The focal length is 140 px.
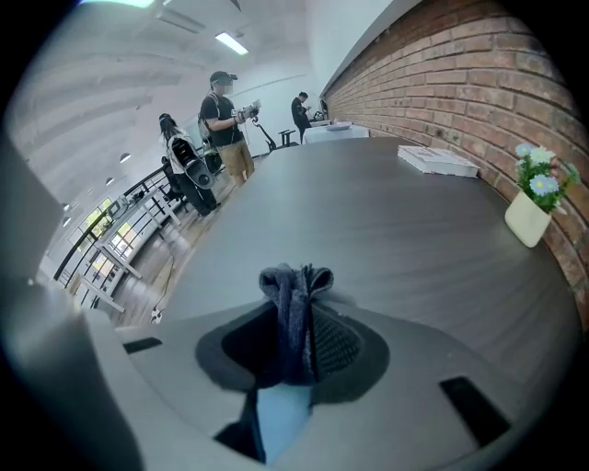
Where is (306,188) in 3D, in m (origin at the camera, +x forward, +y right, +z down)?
(0.326, 0.032, -0.108)

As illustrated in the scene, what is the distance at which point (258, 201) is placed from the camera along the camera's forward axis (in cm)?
32.7

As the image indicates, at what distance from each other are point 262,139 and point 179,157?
109.52 inches

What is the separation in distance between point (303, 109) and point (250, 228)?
133.35 inches

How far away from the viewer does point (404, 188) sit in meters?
0.245

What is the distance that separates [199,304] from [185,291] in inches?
1.78

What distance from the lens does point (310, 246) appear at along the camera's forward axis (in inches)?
7.71

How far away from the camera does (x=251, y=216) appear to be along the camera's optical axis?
287 millimetres

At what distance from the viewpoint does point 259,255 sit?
0.670 ft

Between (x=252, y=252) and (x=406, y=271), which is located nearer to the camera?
(x=406, y=271)

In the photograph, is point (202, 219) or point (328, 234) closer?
point (328, 234)

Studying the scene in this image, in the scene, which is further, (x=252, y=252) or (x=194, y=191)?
(x=194, y=191)

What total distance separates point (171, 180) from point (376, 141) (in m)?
3.092

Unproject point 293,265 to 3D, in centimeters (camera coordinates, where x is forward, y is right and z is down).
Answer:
(17.9, 0.1, 4.3)

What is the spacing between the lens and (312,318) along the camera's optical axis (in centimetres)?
9.5

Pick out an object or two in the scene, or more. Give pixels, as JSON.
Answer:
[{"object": "red brick wall", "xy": [478, 83]}, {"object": "person", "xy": [225, 124]}, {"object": "bunched blue-grey cloth", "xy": [293, 299]}]

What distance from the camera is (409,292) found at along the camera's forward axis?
0.115 meters

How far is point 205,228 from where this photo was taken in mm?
1793
